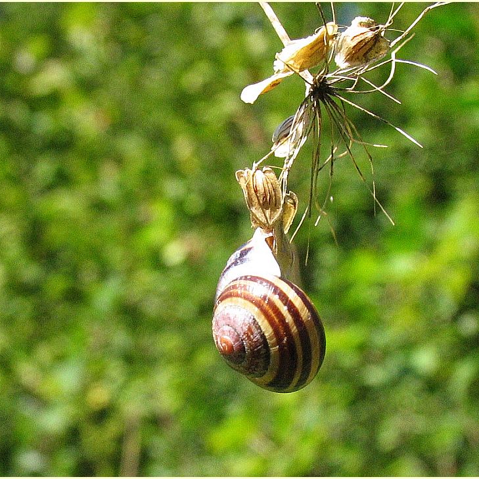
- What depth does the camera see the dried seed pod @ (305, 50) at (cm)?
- ~16.9 cm
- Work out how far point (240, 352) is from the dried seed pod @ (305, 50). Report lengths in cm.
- ~4.8 cm
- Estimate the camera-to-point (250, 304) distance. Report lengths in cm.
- ~17.8 cm
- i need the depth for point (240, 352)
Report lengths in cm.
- ~17.9 cm
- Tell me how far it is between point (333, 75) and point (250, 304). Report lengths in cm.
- ~3.8 cm
